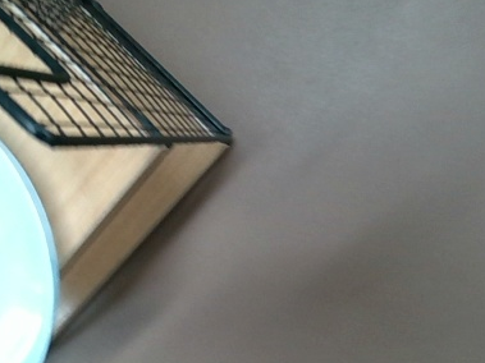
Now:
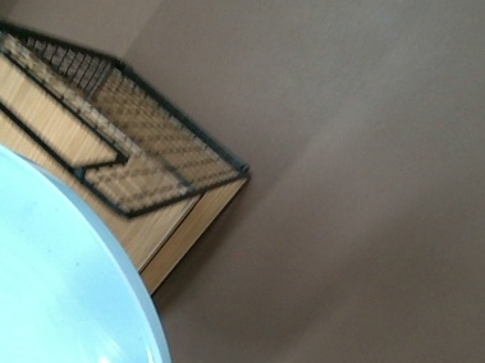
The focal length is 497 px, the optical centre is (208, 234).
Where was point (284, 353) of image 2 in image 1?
[258, 350]
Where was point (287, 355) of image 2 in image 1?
[260, 354]
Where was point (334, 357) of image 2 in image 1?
[314, 358]
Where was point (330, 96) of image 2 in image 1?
[331, 53]
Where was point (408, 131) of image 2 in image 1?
[419, 99]
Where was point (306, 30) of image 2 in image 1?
out of view
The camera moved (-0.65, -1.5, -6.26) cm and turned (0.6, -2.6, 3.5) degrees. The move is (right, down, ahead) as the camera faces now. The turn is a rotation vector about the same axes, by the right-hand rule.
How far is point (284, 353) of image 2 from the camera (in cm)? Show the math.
In image 1: (258, 350)
Lens distortion: small
Without the rotation = (258, 350) rotated by (-0.6, 2.6, -3.5) degrees = (288, 352)
Shift in x = 288 − 284 = 4 px, too small to triangulate
Depth by eye ≈ 45.9 cm
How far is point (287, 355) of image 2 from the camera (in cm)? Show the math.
In image 1: (260, 354)
Lens distortion: small
Without the rotation = (260, 354) rotated by (-0.6, 2.6, -3.5) degrees = (291, 356)
Shift in x = 291 − 287 = 4 px, too small to triangulate
Depth by eye ≈ 45.9 cm
